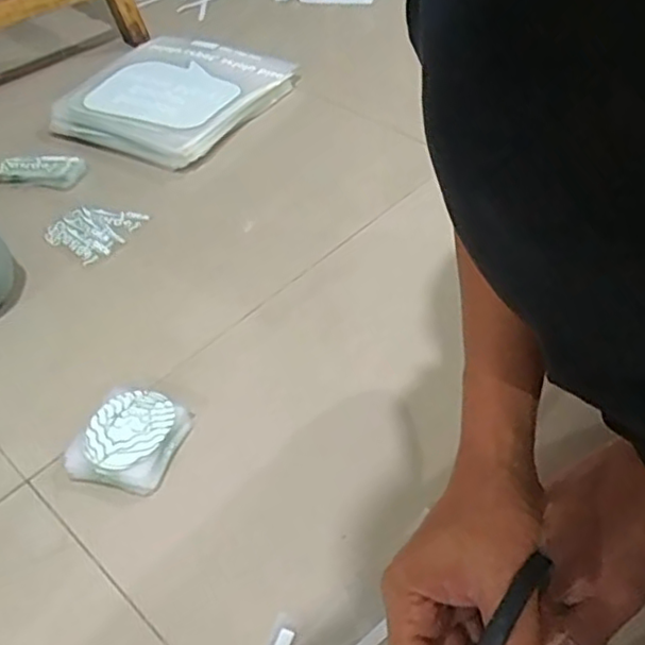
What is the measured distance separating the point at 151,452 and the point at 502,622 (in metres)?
0.343

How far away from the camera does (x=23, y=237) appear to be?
0.801 metres

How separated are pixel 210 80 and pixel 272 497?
2.085ft

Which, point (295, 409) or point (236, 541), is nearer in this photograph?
point (236, 541)

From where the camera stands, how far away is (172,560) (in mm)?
534

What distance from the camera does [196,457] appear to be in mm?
593

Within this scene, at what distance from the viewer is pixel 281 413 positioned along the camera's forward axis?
0.617 m

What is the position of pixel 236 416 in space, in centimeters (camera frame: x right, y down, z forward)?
(-7.5, 8.2, 61.8)

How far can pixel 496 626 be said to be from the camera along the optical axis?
32.2cm

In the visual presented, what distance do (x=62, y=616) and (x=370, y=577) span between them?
0.726 feet

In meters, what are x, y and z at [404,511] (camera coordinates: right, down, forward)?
(0.066, 0.149, 0.541)

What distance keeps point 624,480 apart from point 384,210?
421mm

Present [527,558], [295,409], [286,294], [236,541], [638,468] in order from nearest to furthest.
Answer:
[527,558], [638,468], [236,541], [295,409], [286,294]

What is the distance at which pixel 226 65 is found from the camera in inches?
38.51

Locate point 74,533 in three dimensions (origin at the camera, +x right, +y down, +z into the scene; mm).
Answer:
(-190, 163, 558)

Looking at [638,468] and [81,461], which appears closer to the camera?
[638,468]

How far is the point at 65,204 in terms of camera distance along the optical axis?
83.6 cm

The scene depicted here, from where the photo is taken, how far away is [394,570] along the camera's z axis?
1.198 feet

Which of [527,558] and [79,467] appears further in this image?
[79,467]

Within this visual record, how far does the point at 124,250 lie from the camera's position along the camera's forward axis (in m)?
0.785

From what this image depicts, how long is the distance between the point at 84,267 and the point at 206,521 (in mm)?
351

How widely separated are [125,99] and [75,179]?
0.494 feet

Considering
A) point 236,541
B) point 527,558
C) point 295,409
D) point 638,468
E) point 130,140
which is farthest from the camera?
point 130,140
